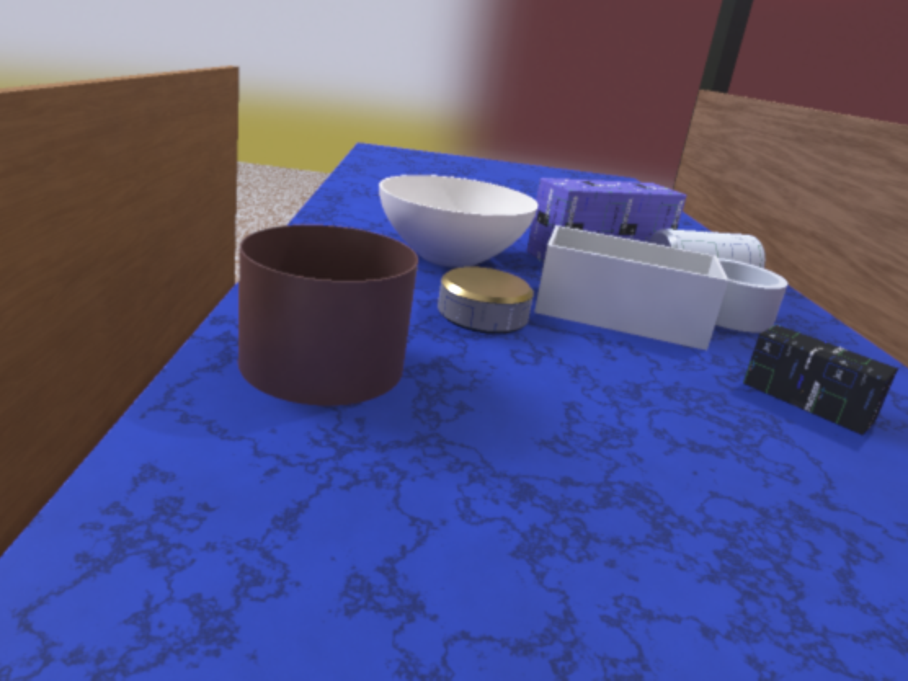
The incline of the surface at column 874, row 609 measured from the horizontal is 0 degrees.
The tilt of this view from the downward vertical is 65 degrees.
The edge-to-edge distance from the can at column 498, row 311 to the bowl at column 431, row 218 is 49 mm.
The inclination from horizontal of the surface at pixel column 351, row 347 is 89 degrees.
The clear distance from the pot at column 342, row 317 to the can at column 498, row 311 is 78 mm.
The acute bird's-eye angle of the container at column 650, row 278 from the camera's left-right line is 14 degrees.
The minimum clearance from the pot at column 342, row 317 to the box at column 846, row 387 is 285 mm.
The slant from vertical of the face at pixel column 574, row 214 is 1 degree.
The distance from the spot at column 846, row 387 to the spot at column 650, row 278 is 174 mm.
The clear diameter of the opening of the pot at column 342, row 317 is 120 mm.
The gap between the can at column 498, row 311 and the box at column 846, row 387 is 185 mm.
